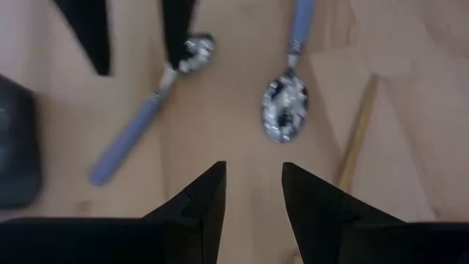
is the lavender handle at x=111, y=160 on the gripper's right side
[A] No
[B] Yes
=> [A]
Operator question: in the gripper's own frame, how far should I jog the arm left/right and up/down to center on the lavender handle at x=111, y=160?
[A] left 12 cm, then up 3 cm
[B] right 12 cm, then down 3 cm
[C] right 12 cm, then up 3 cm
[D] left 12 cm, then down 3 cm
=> [D]
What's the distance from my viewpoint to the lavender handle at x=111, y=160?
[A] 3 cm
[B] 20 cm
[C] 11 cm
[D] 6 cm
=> [B]
